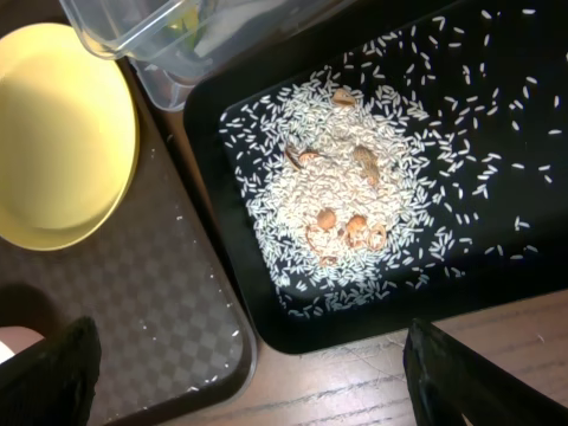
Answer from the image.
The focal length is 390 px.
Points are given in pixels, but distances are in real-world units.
Tell me the distance between point (x=159, y=239) and point (x=123, y=355). Tell me briefly.

Just about 106 millimeters.

I want to know how far point (x=244, y=63) is from the camera. Tell me briefly.

It's 252 millimeters away.

Determine the distance from point (x=244, y=63) to point (x=322, y=202). Tell me briefly.

About 106 millimeters apart.

Pick the farther one: point (x=123, y=355) or point (x=389, y=197). Tell me briefly.

Point (x=123, y=355) is the more distant one.

How far are point (x=389, y=197) and point (x=4, y=354) from each other? Tell me briefly.

That's roughly 319 millimeters.

How much greater is the camera distance to point (x=159, y=239) than to point (x=523, y=301)? Tell me briefly.

Around 45 millimeters, I think.

Please report the distance between the lens and point (x=322, y=202). Tell me briefly.

Looks like 262 millimeters.

Give the depth of point (x=4, y=354) relative to the camera. Tell me briefly.

286 millimeters.

